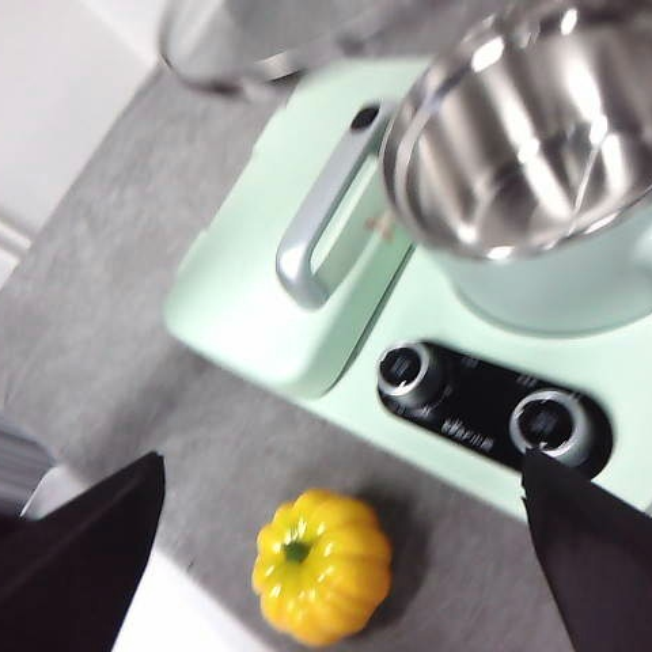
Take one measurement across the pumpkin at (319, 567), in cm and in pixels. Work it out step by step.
Real size ≈ 8.1 cm
Endpoints: (255, 558), (391, 579)
Size in the image = √((391 − 255)² + (579 − 558)²) = 138 px
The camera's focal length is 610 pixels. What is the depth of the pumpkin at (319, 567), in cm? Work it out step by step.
Depth = focal length × real size / size in the image = 610 × 8.1 / 138 = 35.8 cm
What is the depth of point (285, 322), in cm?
37.8
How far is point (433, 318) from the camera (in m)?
0.36
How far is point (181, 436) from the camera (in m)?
0.51
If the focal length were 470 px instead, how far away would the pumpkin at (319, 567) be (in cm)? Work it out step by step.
Depth = focal length × real size / size in the image = 470 × 8.1 / 138 = 27.6 cm
